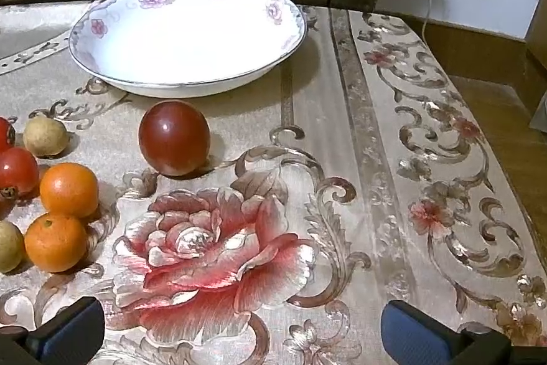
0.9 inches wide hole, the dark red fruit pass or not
no
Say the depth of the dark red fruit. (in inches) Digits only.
9.6
